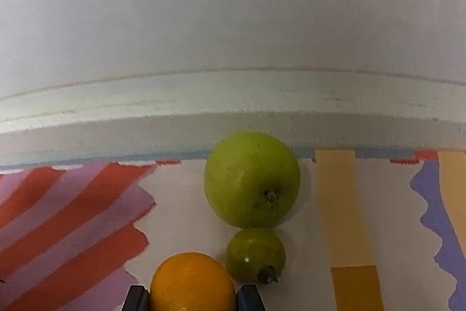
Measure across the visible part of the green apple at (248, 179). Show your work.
True size: about 4.8 cm
Endpoints: (204, 179), (300, 179)
Size in the image = 300 - 204 = 96 px
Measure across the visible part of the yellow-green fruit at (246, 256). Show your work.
True size: about 2.7 cm
Endpoints: (225, 256), (285, 256)
Size in the image = 285 - 225 = 60 px
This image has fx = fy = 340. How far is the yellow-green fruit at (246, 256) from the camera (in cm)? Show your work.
Depth = focal length * true size / size in the image = 340 * 2.7 / 60 = 15.3 cm
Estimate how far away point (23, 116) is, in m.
0.215
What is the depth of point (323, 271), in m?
0.158
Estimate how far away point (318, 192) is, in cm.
18.6
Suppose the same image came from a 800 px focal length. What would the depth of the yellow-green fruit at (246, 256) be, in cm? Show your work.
Depth = focal length * true size / size in the image = 800 * 2.7 / 60 = 36.0 cm
